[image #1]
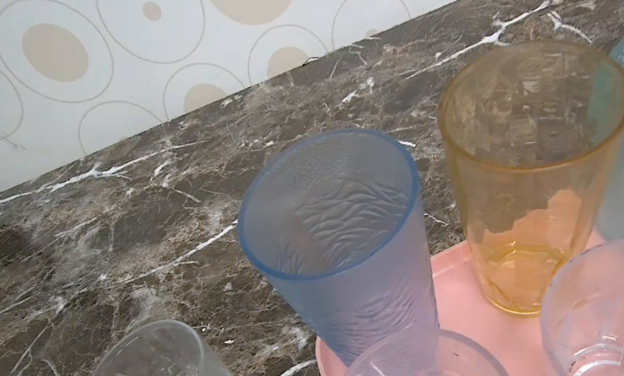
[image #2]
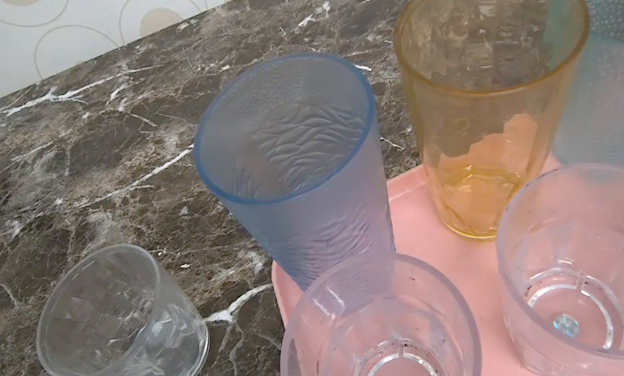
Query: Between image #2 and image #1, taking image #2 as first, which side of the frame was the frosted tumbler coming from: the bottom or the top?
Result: The top.
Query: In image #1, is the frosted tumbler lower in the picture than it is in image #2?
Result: Yes.
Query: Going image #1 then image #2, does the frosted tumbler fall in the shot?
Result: No.
